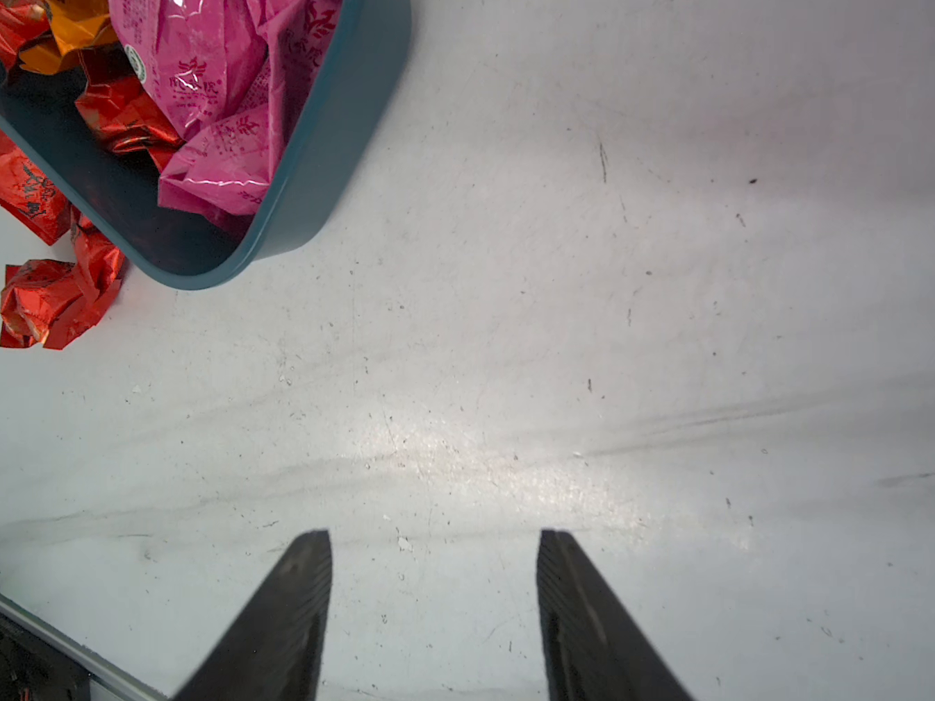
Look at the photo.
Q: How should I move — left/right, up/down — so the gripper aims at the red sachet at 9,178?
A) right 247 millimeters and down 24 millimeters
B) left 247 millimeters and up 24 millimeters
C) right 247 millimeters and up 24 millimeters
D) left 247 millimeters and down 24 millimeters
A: B) left 247 millimeters and up 24 millimeters
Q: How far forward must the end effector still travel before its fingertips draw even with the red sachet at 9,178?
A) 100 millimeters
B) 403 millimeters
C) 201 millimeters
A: C) 201 millimeters
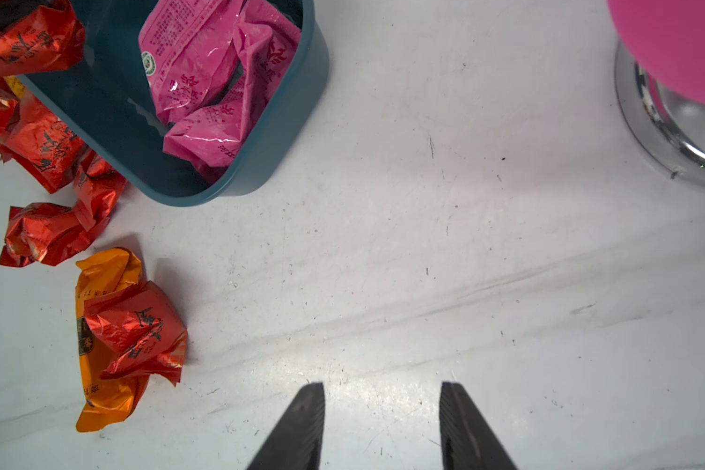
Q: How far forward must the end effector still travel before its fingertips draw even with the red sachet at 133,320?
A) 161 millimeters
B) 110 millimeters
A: B) 110 millimeters
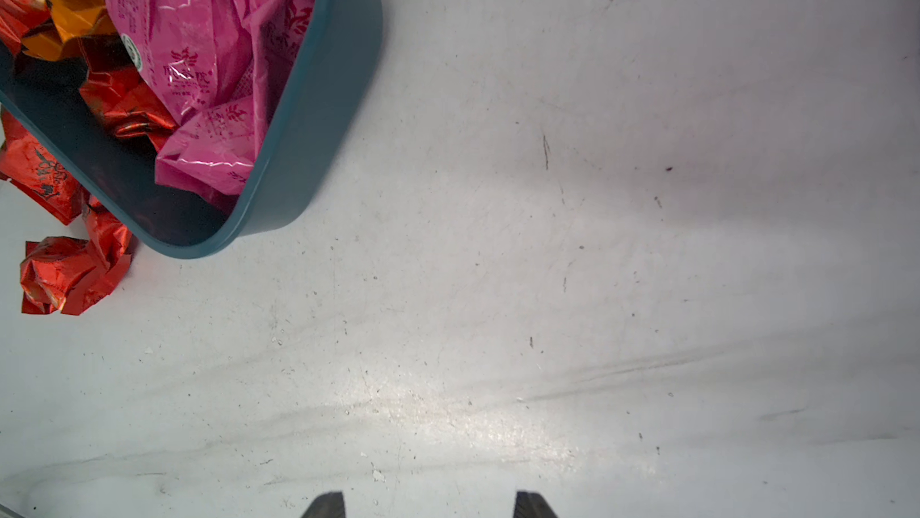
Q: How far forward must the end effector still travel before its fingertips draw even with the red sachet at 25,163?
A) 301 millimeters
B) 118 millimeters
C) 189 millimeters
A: C) 189 millimeters
